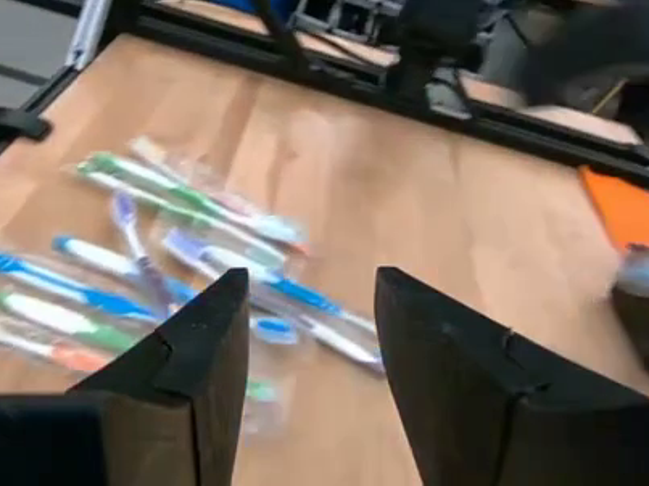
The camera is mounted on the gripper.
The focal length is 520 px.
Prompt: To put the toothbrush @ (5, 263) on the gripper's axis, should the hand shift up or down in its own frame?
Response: In the gripper's own frame, the vertical direction toward the toothbrush @ (5, 263) is down.

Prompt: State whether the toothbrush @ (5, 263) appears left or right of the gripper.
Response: Measured against the claw, the toothbrush @ (5, 263) lies left.

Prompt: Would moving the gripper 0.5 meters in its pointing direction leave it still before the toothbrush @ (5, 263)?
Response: No

